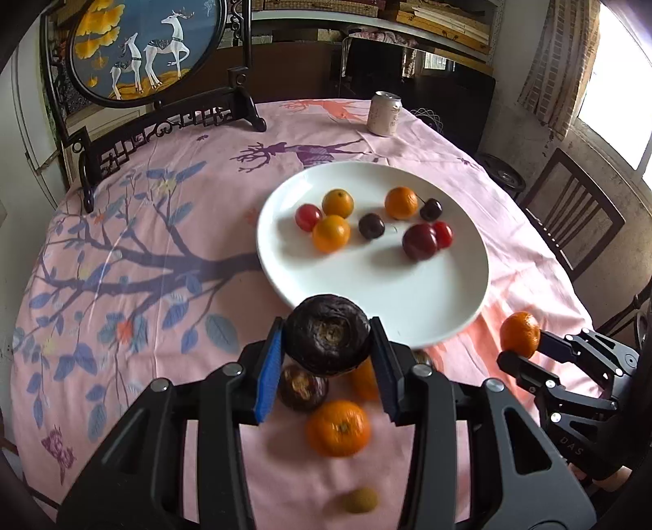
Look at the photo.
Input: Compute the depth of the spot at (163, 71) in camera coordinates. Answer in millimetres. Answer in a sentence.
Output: The range from the camera to the spot at (163, 71) is 277 millimeters.
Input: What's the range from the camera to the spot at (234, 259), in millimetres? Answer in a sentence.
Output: Looking through the camera, the spot at (234, 259) is about 246 millimeters away.
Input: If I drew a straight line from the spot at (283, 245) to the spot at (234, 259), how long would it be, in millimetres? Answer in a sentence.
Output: Going straight from the spot at (283, 245) to the spot at (234, 259) covers 54 millimeters.
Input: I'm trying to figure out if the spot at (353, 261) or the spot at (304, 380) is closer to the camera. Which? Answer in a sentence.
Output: For the spot at (353, 261) versus the spot at (304, 380), closer to the camera is the spot at (304, 380).
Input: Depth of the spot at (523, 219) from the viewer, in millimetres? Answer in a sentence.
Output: Seen from the camera, the spot at (523, 219) lies at a depth of 334 millimeters.
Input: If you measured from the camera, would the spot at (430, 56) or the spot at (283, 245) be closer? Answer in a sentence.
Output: The nearer to the camera, of the spot at (430, 56) and the spot at (283, 245), is the spot at (283, 245).
